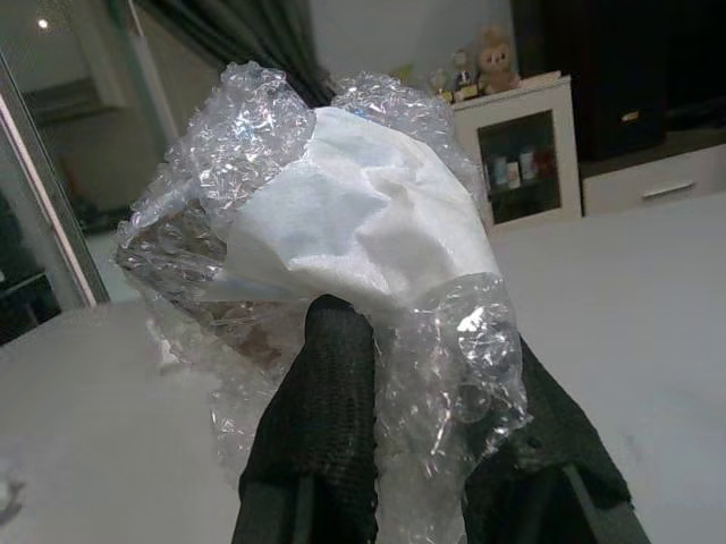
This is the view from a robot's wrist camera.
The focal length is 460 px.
(1) What's the camera depth reading for the wrap seen at (329, 239)? Reply in plain English.
Solution: Around 8.9cm.
(2) distance camera the point at (576, 410)
Reply in plain English.
Solution: Maybe 6.3cm.
(3) Could you check which is nearer to the camera, the point at (668, 399) or the point at (555, 146)? Reply in plain English.
Solution: It looks like the point at (668, 399) is nearer.
(4) With the point at (334, 404) as zero, what's the depth of the point at (31, 120)? Reply in plain English.
Solution: 112.1cm more distance.
(5) Tell me if the point at (188, 186) is nearer to the camera than 6cm. Reply YES or NO.
Solution: NO.
(6) What is the Euclidean distance between the point at (149, 207) and the wrap seen at (329, 239)? Reply in plain English.
Solution: Around 4.9cm.
